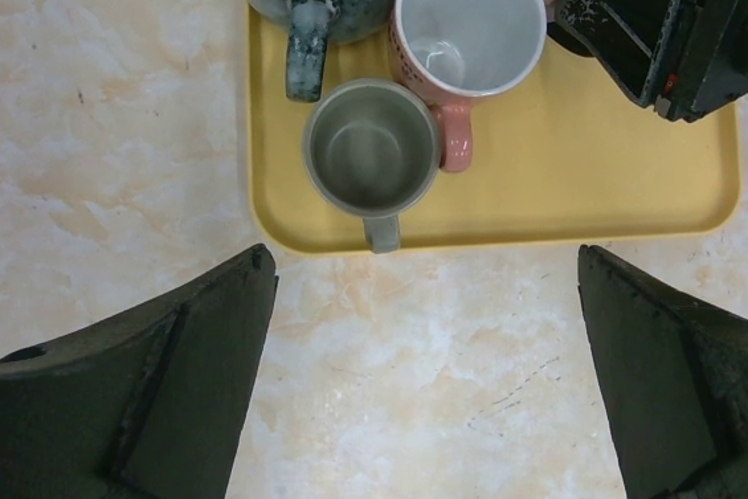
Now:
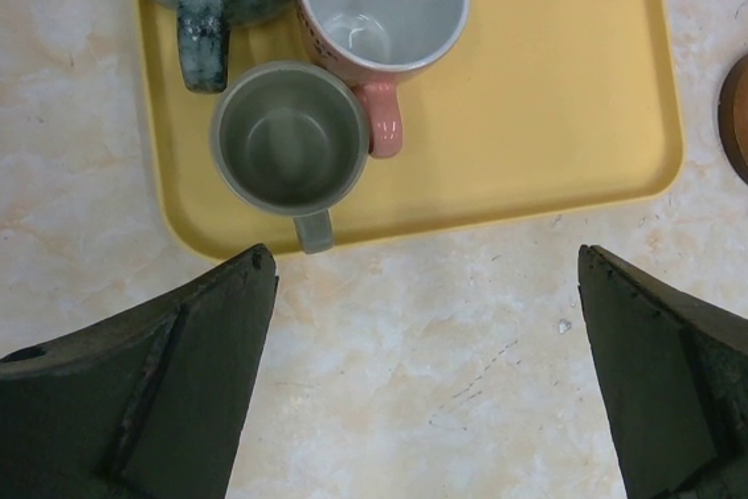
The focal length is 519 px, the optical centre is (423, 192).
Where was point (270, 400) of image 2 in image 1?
[326, 384]
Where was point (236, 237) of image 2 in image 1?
[312, 231]
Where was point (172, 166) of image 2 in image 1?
[262, 163]
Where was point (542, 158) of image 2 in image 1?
[598, 185]
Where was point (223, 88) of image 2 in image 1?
[317, 98]
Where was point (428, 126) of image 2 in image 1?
[492, 146]
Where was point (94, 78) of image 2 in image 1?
[204, 80]
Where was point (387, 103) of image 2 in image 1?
[461, 124]
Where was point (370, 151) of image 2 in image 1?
[440, 165]
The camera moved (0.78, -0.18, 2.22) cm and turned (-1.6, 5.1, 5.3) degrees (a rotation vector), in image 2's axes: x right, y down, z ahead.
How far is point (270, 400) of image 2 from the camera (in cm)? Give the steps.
Same point in image 1: (326, 384)
Lens distortion: small
Corrected for the turn = (326, 384) rotated by (1.6, -5.1, -5.3) degrees = (296, 382)
Shift in x = 296 - 270 = 26 px
Pixels from centre = 296 - 423 = -127 px
Depth = (focal length × move right - pixels from centre × move ahead) / shift = (519 × 0.78 - (-127) × 2.22) / 26 = (404.82 - (-281.94)) / 26 = 686.76 / 26 = 26.4 cm
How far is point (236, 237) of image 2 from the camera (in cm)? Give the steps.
Same point in image 1: (312, 231)
Lens distortion: small
Corrected for the turn = (312, 231) rotated by (1.6, -5.1, -5.3) degrees = (266, 230)
Shift in x = 266 - 236 = 30 px
Pixels from centre = 266 - 423 = -157 px
Depth = (focal length × move right - pixels from centre × move ahead) / shift = (519 × 0.78 - (-157) × 2.22) / 30 = (404.82 - (-348.54)) / 30 = 753.36 / 30 = 25.1 cm
